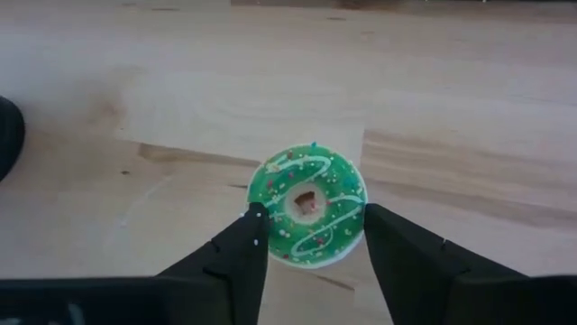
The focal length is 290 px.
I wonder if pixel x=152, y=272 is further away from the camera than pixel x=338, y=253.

yes

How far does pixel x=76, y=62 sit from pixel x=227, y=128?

11.3 cm

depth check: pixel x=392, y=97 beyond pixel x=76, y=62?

no

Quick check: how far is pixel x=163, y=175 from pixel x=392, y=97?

11.7 cm

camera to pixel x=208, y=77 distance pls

15.6 cm

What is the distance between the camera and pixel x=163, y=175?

14.6 cm

